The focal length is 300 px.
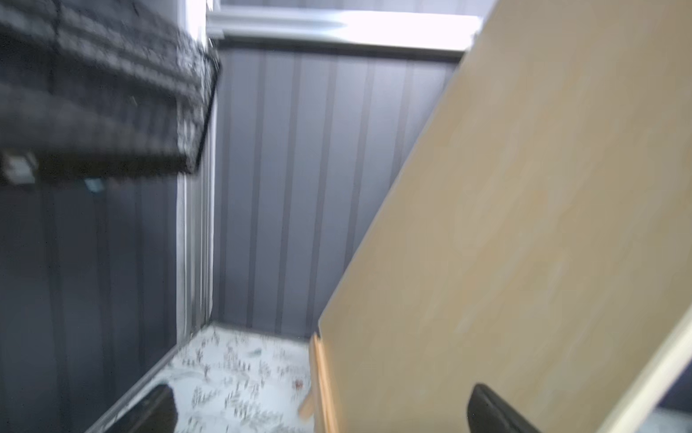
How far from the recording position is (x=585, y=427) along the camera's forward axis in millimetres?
109

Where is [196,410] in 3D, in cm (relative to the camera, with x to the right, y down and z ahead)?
(-17.7, 21.4, 32.9)

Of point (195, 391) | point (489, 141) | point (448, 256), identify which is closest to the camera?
point (448, 256)

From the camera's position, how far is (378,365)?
9.12 inches

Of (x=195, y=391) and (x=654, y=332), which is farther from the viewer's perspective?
(x=195, y=391)

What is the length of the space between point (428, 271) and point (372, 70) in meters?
0.33

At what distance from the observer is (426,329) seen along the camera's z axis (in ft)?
0.66

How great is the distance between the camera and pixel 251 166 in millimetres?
497

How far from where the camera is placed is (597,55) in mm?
185

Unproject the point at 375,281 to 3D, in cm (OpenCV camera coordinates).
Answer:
(2.8, 6.1, 29.9)

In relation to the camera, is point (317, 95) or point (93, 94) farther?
point (317, 95)

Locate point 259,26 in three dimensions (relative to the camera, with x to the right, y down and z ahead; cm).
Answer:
(-12.9, -25.9, 43.9)

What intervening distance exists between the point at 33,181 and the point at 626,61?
28.5cm

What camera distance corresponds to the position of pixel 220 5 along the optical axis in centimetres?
44.8

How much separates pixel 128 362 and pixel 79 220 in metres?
0.21

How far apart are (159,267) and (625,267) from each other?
0.52 m

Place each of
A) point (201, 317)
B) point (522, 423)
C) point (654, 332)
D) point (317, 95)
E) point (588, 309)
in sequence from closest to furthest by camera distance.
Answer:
point (522, 423)
point (654, 332)
point (588, 309)
point (317, 95)
point (201, 317)

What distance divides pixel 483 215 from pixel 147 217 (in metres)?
0.43

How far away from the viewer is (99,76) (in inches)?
11.70

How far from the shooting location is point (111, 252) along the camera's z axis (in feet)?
1.15

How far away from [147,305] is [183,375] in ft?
0.40

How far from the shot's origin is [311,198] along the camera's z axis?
49.7 cm
